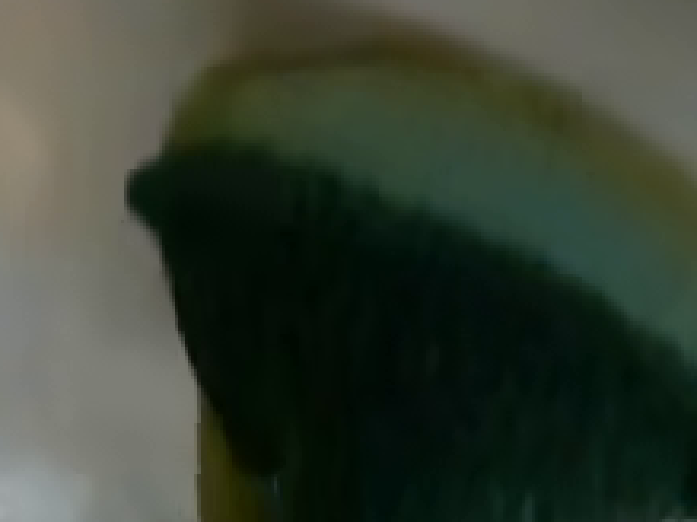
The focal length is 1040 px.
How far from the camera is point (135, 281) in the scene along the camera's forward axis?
9.4cm

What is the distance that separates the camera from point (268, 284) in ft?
0.29

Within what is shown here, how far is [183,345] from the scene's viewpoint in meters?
0.09

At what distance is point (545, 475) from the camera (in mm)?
93

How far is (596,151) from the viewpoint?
0.303 feet

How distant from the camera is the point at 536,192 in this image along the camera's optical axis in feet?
0.30

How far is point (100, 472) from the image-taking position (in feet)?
0.33

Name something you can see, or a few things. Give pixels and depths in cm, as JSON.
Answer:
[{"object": "green-and-yellow sponge", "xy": [472, 348], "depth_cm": 8.9}]

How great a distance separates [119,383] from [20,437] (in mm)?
11

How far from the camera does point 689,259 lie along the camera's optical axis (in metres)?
0.10

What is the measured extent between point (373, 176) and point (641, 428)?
0.04m

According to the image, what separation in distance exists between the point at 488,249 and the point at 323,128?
0.02 meters

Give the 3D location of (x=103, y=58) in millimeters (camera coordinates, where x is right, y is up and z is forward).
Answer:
(-21, 17, 88)

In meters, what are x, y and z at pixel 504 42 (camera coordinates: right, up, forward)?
(0.014, 0.019, 0.089)
